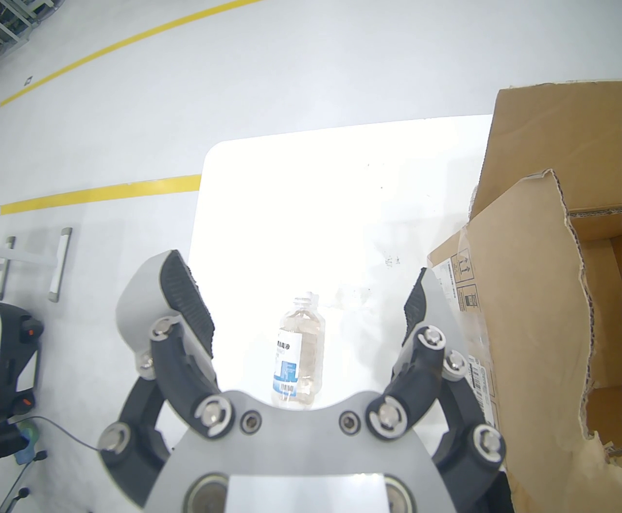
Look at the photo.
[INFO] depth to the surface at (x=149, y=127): 146.6 cm
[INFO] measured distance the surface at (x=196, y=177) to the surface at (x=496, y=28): 184.0 cm
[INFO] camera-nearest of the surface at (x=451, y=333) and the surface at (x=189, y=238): the surface at (x=451, y=333)
